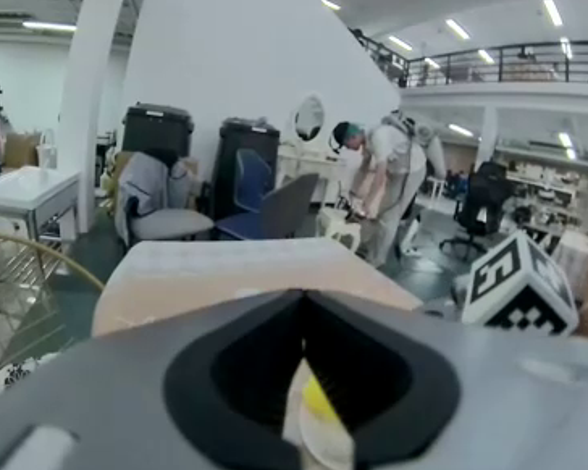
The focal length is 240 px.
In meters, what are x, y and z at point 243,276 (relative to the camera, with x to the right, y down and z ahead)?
(-0.118, 0.100, 0.576)

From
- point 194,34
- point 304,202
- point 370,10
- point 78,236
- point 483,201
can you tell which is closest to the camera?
point 304,202

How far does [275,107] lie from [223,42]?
3.275 ft

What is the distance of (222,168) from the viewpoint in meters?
2.067

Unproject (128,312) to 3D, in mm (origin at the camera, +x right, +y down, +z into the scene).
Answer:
(-282, 148, 386)

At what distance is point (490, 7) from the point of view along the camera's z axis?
323.5cm

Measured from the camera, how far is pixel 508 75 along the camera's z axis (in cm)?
328.0

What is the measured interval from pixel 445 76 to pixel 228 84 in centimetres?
547.1

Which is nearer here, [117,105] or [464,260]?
[464,260]

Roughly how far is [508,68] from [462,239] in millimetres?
4062

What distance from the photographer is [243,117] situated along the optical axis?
2575 millimetres

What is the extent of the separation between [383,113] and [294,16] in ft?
7.019

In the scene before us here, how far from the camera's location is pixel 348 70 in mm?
2948

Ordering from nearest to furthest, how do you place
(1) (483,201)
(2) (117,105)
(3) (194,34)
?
(3) (194,34) → (1) (483,201) → (2) (117,105)

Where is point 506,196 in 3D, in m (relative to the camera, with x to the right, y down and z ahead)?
(2.434, -0.302, 2.249)

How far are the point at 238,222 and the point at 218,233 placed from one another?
5.33 inches

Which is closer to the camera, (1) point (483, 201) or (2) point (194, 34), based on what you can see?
(2) point (194, 34)

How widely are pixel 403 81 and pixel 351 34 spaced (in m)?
3.539

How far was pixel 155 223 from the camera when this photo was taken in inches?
46.30

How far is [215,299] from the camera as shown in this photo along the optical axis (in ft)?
1.589

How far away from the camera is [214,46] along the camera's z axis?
6.754 feet

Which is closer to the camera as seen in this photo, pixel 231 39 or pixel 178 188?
pixel 178 188

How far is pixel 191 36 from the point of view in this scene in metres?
1.906
